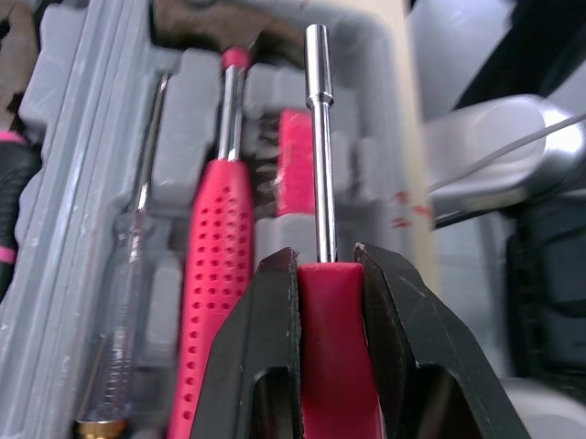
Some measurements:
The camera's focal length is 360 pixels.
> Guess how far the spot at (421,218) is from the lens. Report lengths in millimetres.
Depth: 167 millimetres.
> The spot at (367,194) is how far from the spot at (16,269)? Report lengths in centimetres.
approx 12.3 centimetres
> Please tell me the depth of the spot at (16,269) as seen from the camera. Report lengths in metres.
About 0.105 metres from the camera.
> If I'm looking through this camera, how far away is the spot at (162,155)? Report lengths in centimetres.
It's roughly 12.8 centimetres from the lens.
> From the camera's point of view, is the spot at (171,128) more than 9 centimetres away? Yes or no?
Yes
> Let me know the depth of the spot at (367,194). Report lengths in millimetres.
It's 147 millimetres away.
